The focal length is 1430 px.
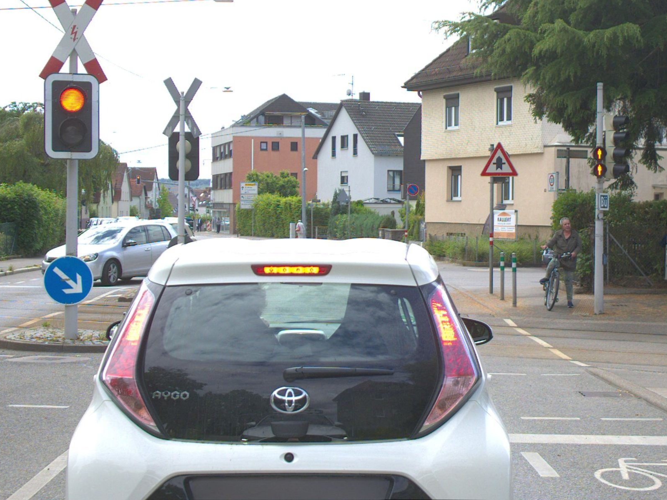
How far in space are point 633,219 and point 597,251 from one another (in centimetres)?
100

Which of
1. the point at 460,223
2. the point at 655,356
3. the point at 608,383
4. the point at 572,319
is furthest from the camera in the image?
the point at 460,223

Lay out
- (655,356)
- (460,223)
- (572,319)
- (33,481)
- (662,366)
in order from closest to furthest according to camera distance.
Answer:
(33,481) → (662,366) → (655,356) → (572,319) → (460,223)

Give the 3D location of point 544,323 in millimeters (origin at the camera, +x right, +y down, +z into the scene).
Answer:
(3535, 1225, 23887)

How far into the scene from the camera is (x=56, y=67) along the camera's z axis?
663 inches

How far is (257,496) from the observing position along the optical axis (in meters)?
4.86

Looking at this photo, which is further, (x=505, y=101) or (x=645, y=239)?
(x=505, y=101)

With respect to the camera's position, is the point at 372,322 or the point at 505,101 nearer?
the point at 372,322

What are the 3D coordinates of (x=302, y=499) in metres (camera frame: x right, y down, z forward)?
(-0.11, 0.85, 4.87)

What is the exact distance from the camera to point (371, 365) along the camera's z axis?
525 centimetres

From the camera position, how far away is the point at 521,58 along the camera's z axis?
87.0ft

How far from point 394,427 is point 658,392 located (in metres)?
9.37

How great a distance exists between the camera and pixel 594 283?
28.8 metres

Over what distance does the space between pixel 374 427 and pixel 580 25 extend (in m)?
23.4

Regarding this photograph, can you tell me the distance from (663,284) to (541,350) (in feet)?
31.4

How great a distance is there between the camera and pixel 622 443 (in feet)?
34.7

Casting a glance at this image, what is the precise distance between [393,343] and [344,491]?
59 cm

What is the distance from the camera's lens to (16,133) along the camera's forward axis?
7442 cm

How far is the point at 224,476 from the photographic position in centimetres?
495

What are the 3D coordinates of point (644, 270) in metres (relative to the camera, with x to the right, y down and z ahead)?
(6.18, 0.41, 28.28)

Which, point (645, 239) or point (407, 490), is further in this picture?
point (645, 239)

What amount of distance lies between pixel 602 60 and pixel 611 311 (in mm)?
4373

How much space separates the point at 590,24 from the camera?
26049 mm
